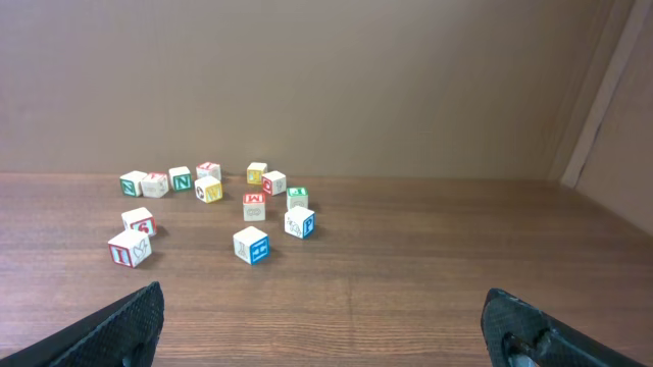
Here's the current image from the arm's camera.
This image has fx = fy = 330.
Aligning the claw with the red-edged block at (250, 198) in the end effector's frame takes 0.109 m left and 0.150 m down.
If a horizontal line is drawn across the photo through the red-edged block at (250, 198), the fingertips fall below it.
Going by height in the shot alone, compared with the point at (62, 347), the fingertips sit higher.
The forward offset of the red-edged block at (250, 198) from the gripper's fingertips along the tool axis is 0.358 m.
